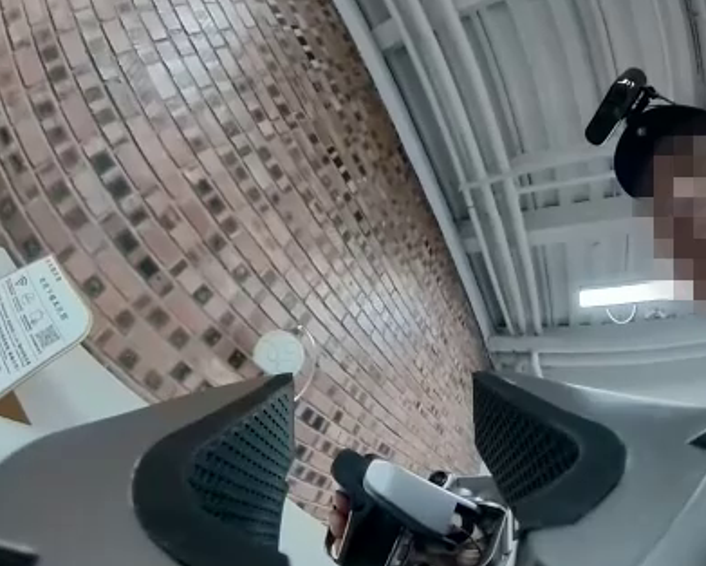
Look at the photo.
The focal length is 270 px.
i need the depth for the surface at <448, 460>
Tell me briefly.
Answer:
The depth of the surface at <448, 460> is 184.8 cm.
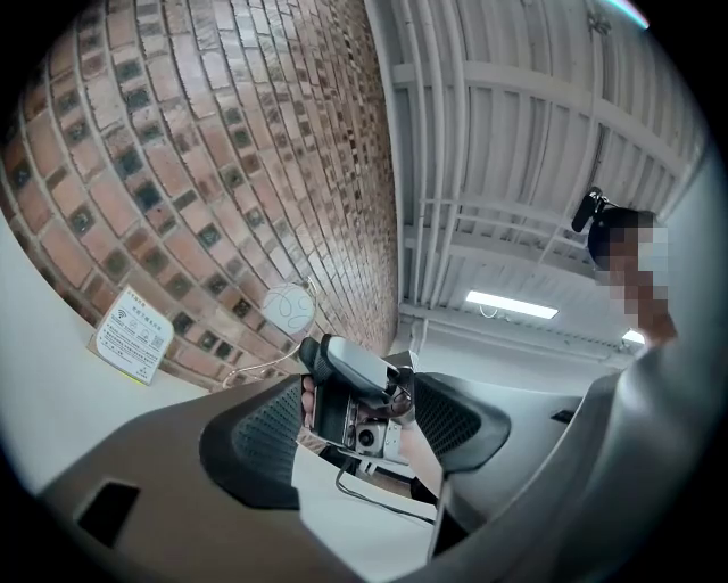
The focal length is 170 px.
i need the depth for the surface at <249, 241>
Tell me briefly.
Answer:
The depth of the surface at <249, 241> is 39.2 cm.
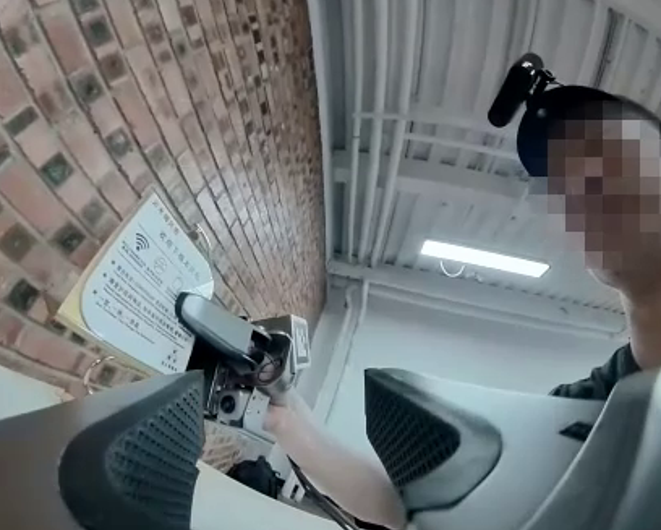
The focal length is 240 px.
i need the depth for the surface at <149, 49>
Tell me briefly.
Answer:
The depth of the surface at <149, 49> is 28.2 cm.
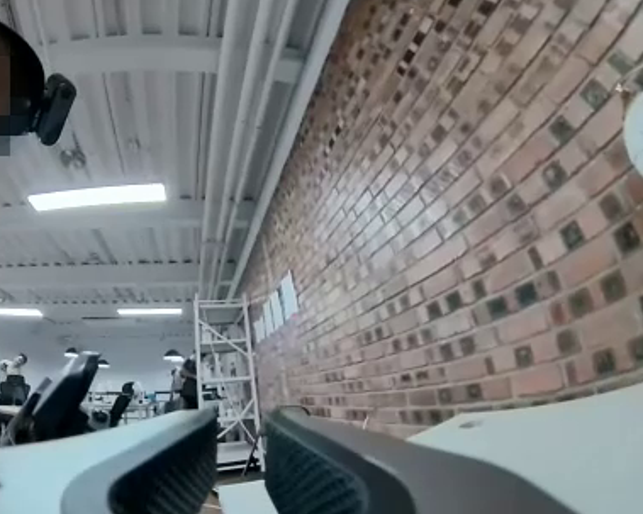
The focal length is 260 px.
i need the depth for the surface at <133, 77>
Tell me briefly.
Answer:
The depth of the surface at <133, 77> is 135.0 cm.
